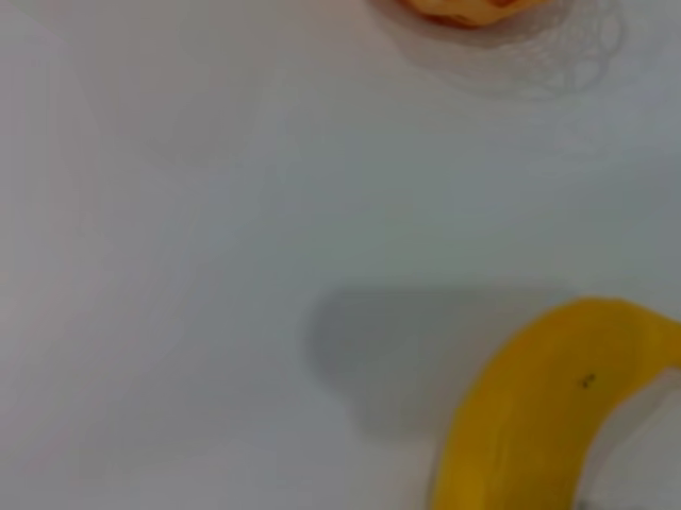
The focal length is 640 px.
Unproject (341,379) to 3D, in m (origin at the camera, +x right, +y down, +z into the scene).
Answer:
(-0.002, 0.041, 0.215)

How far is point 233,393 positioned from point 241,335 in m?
0.020

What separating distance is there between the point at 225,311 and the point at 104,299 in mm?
39

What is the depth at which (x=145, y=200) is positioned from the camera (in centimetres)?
22.7

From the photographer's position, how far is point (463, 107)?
26.2cm

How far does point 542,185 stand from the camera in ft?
0.831

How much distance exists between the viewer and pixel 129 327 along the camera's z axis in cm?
21.2

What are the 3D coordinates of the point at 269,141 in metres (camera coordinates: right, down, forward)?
(-0.029, -0.043, 0.244)

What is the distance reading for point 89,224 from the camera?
222 mm

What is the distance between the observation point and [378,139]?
0.823 ft

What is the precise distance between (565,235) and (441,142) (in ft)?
0.196

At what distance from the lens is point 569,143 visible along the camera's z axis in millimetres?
263

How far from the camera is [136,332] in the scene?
0.694 feet

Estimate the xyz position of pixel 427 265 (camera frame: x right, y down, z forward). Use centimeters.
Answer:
(2.9, 0.3, 23.6)

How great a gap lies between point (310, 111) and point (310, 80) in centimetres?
1.5

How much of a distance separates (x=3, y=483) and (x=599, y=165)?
0.238 meters

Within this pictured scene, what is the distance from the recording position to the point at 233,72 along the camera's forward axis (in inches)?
9.96
